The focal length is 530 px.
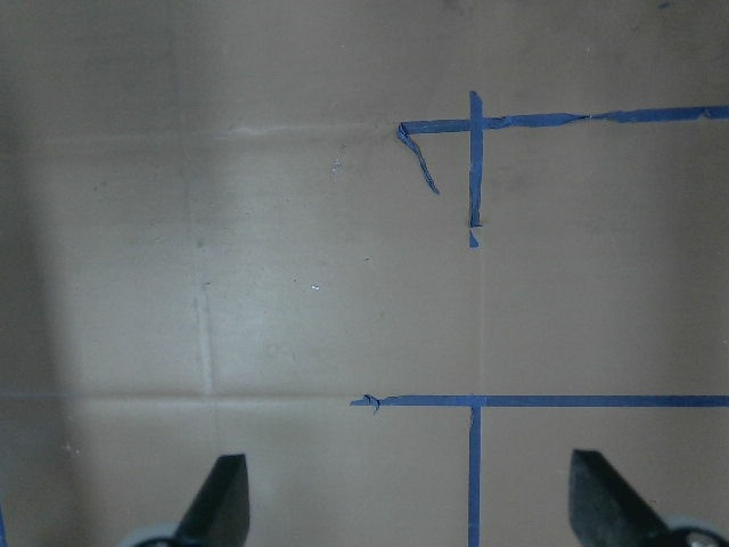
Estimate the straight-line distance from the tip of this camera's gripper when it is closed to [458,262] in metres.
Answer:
0.313

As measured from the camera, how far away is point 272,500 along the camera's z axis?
51.6 cm

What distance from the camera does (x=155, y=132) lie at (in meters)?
0.464

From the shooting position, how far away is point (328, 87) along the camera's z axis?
1.455 ft

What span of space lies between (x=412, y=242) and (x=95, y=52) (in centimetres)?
32.0

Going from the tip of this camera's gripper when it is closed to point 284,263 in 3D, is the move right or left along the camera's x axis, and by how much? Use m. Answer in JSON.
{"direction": "left", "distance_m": 0.086}

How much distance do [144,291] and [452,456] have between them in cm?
32.4

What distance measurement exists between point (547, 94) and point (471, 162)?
0.262 ft

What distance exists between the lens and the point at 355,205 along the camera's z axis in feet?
1.504

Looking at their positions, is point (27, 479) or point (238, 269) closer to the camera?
point (238, 269)

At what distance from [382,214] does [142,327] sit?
0.815 ft

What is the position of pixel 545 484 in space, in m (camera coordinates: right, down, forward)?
(0.164, 0.194, 0.486)

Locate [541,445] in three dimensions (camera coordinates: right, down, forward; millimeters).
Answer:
(158, 155, 480)

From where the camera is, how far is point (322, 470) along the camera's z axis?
505mm

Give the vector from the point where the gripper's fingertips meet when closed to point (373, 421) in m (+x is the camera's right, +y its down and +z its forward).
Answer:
(-0.006, 0.079, 0.331)

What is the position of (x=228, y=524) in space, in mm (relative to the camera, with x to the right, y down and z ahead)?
(-33, 60, 126)

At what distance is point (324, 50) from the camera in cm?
43.9

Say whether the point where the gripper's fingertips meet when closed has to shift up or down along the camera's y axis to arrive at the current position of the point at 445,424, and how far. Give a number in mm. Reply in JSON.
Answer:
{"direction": "down", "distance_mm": 81}

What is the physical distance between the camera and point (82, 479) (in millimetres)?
533

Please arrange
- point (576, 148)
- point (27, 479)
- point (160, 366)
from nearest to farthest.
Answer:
point (576, 148) → point (160, 366) → point (27, 479)

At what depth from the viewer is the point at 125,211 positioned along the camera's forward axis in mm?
479

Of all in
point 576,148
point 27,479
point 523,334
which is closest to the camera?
point 576,148

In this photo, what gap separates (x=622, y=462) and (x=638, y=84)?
32.4 cm

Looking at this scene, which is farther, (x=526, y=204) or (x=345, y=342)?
(x=345, y=342)

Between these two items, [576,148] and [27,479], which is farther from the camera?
[27,479]

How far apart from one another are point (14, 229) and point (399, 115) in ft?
1.218

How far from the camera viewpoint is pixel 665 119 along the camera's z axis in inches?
16.63
